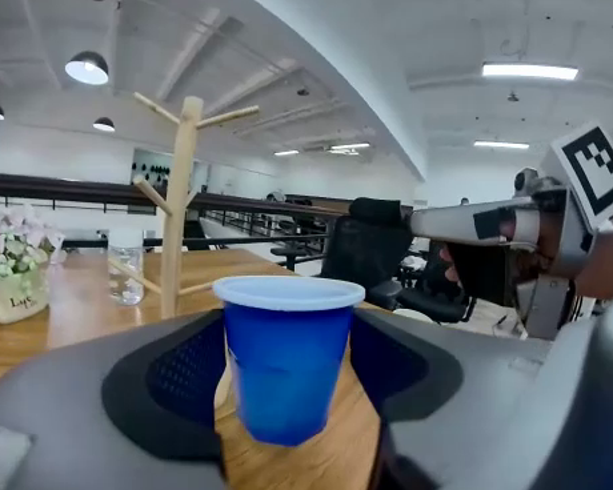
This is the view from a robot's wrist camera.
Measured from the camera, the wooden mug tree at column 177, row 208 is 6.8 inches away.
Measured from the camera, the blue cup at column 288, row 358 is 3.0 inches away.
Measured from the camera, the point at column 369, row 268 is 45.3 inches away.
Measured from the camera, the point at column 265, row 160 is 257.7 inches away.
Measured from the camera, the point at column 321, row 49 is 42.1 inches away.
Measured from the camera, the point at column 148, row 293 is 14.3 inches away.
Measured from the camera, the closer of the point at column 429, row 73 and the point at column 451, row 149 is the point at column 429, row 73.
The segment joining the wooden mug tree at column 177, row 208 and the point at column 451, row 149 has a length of 253.3 inches.
